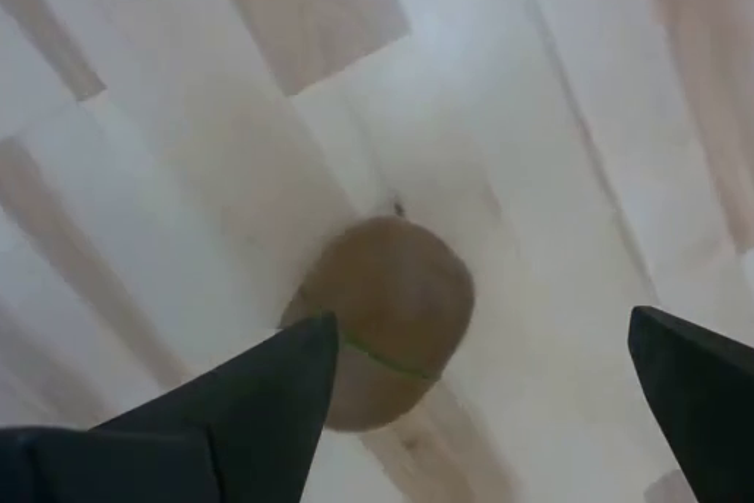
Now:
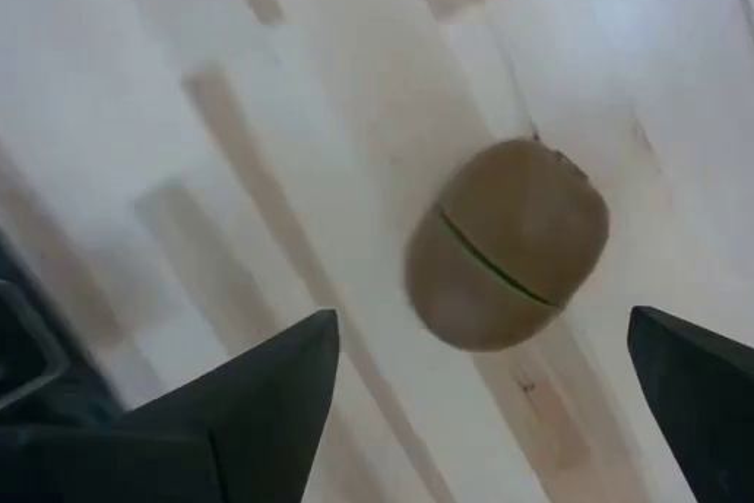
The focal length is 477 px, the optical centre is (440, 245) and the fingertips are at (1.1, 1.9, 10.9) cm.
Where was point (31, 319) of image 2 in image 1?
out of view
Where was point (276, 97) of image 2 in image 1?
[100, 177]
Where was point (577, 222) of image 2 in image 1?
[447, 298]
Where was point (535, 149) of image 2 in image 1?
[399, 227]
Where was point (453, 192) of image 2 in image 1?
[321, 274]
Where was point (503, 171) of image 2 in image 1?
[370, 254]
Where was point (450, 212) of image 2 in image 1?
[321, 300]
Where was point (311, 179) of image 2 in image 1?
[153, 266]
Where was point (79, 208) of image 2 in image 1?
out of view
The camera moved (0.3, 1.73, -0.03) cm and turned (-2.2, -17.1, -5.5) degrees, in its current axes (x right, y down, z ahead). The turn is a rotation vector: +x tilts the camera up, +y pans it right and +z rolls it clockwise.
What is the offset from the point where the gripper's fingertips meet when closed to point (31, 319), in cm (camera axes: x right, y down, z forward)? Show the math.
Same point in image 1: out of view, so can't triangulate
Depth by eye: about 17.6 cm
Right of the camera: about -15.3 cm
Down from the camera: about 2.8 cm
From the fingertips = (right, down, depth) - fingertips = (-15.3, 2.8, 17.6) - (1.1, 1.9, 10.9) = (-16.4, 0.9, 6.7) cm
Between the fingers? no
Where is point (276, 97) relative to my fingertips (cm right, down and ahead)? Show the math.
Same point in image 1: (100, 177)
Lens distortion: small
Corrected for the turn = (100, 177) rotated by (2.2, 17.1, 5.5) degrees = (287, 147)
Parallax in y = 147 - 97 = 50 px
Pixels from centre = 147 - 245 = -98 px
Depth = (focal length * move down - pixels from centre * move ahead) / parallax = (477 * 1.73 - (-98) * (-0.03)) / 50 = (825.21 - 2.94) / 50 = 822.27 / 50 = 16.4 cm
Right of the camera = (x - centre x) * depth / focal length = (276 - 440) * 16.4 / 477 = -5.6 cm
Down from the camera = (y - centre y) * depth / focal length = (97 - 245) * 16.4 / 477 = -5.1 cm
From the fingertips = (right, down, depth) - fingertips = (-5.6, -5.1, 16.4) - (1.1, 1.9, 10.9) = (-6.7, -7.0, 5.5) cm
Between the fingers? no
